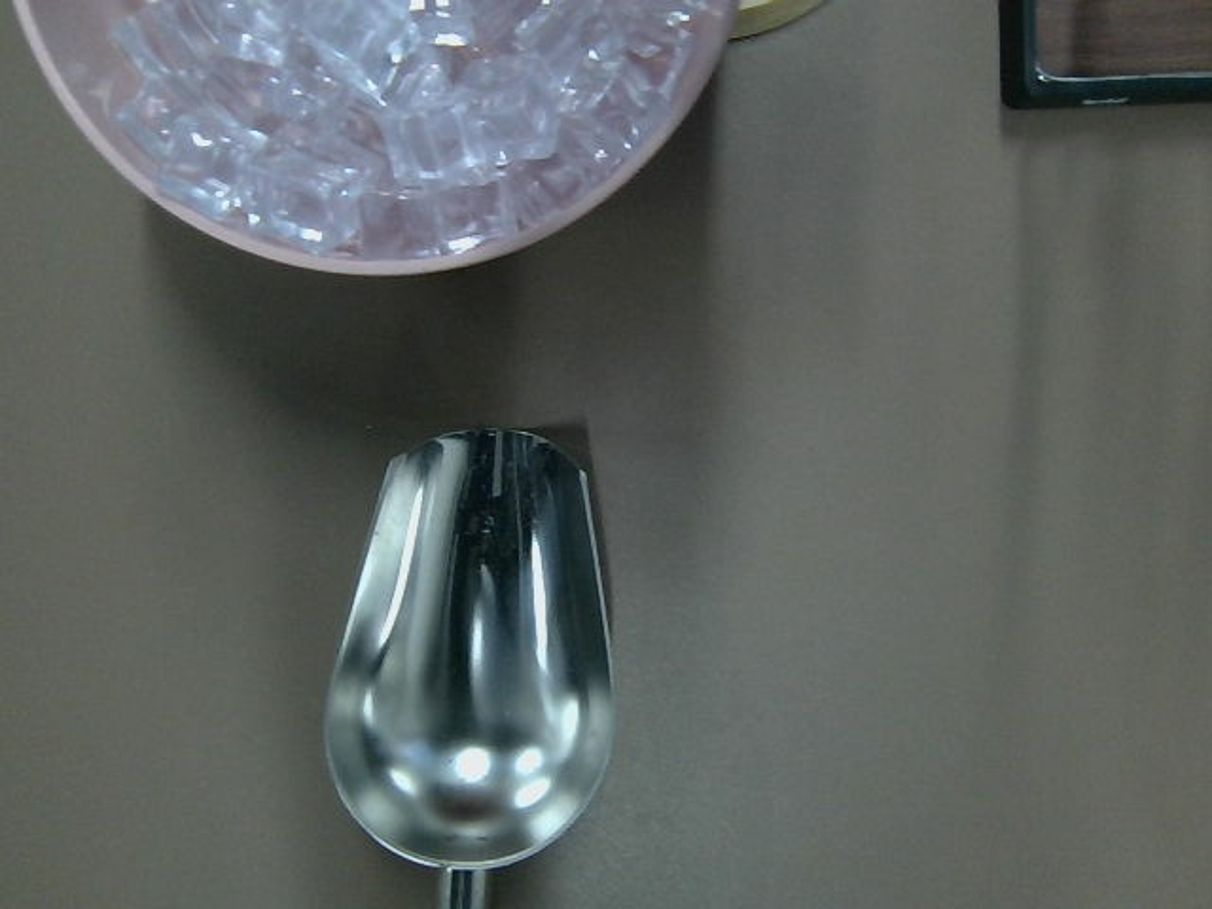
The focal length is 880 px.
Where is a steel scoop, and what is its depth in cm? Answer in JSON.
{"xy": [468, 720], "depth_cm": 30.4}
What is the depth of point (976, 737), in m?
0.338
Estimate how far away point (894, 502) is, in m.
0.332
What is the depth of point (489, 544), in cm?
31.0
